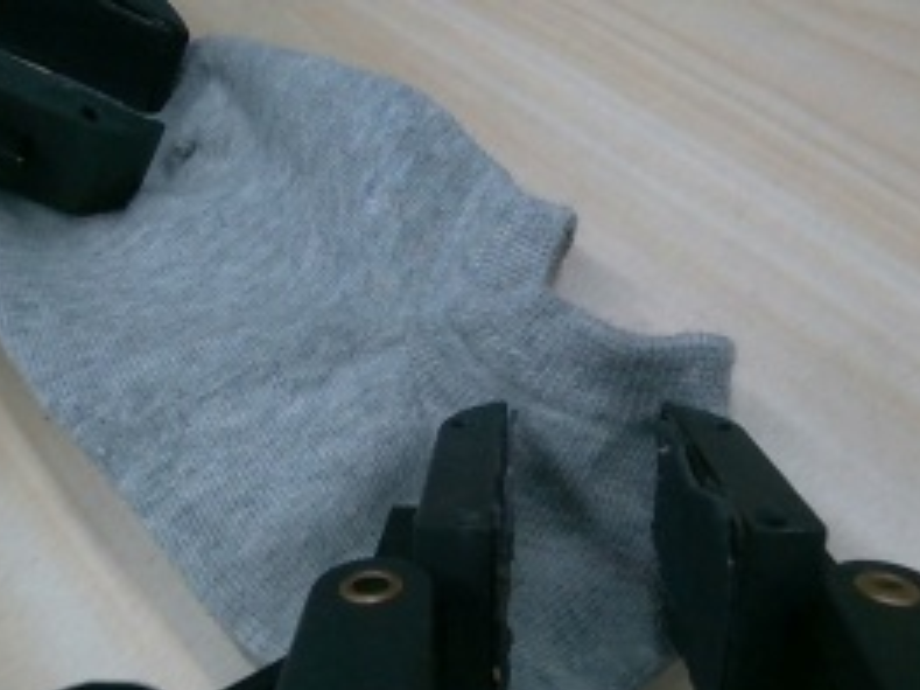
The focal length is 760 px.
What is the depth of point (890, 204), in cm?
13.8
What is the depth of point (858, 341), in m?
0.13
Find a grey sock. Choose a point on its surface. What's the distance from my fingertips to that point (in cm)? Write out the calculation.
Where the fingertips would meet: at (576, 464), depth ≈ 11.2 cm
Grey sock: at (253, 327), depth ≈ 12.7 cm
Ahead = object depth - fingertip depth = 12.7 - 11.2 = 1.5 cm
Right of the fingertips ≈ -5.3 cm
Down from the fingertips ≈ -2.2 cm
Total distance = sqrt(ahead^2 + right^2 + down^2) = sqrt(1.5^2 + (-5.3)^2 + (-2.2)^2) = 5.9 cm
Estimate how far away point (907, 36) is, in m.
0.15
